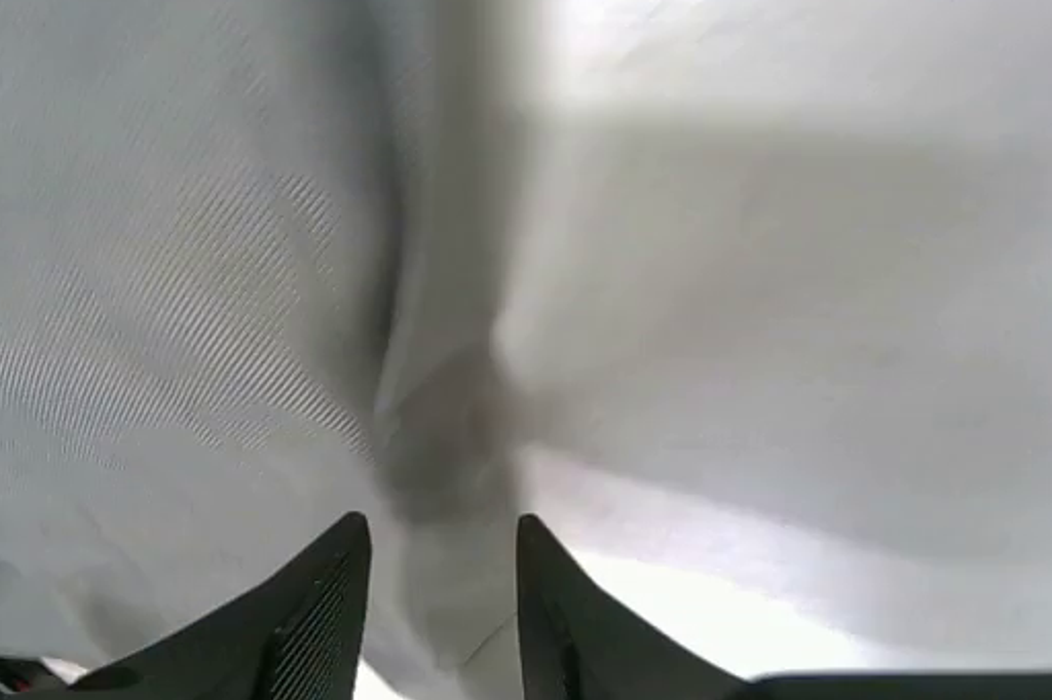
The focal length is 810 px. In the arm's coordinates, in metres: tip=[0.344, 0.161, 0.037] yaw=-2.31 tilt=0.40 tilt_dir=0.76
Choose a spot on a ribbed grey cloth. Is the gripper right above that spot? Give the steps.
Ribbed grey cloth: at (151, 259)
Going straight down, the gripper lands at: (486, 446)
Gap right in the picture ≈ -0.064 m
Gap up in the picture ≈ 0.033 m
Picture right, in the arm's axes = (cos(yaw), sin(yaw)) = (cos(-2.31), sin(-2.31)) = (-0.674, -0.739)
Picture up, in the arm's axes = (-sin(yaw), cos(yaw)) = (0.739, -0.674)
Move = gap right × picture right + gap up × picture up = -0.064 × (-0.674, -0.739) + 0.033 × (0.739, -0.674) = (0.068, 0.025) m
Goal = tip + move = (0.344, 0.161) + (0.068, 0.025) = (0.412, 0.186) m
Length of the move = √(0.068² + 0.025²) = 0.072 m
Lined up (within 0.02 m)? 0.072 ≥ 0.02, so no
